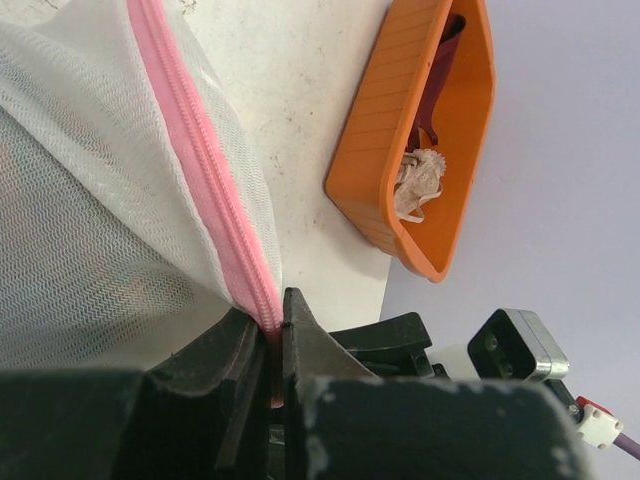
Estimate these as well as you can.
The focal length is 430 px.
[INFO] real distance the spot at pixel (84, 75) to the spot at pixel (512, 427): 4.9 in.
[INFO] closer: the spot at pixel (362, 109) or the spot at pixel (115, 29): The spot at pixel (115, 29).
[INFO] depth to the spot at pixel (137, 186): 4.5 in.
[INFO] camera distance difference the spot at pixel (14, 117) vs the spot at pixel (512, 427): 3.2 in.
